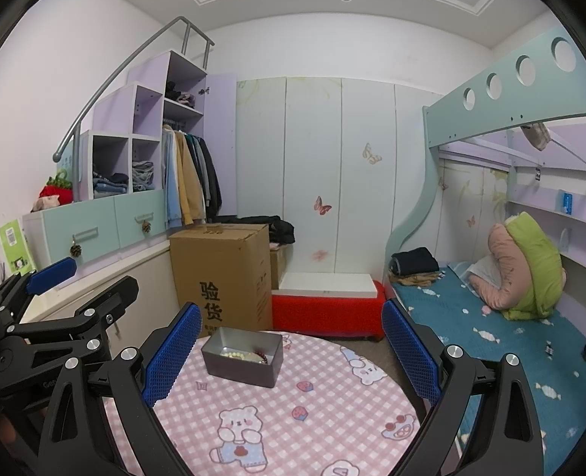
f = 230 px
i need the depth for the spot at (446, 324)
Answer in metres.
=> 0.941 m
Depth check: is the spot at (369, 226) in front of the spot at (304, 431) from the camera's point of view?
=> no
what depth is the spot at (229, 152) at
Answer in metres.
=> 1.583 m
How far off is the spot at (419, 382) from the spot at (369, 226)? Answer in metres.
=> 1.671 m
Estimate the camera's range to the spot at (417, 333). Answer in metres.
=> 0.078 m
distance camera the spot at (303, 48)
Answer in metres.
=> 1.378 m
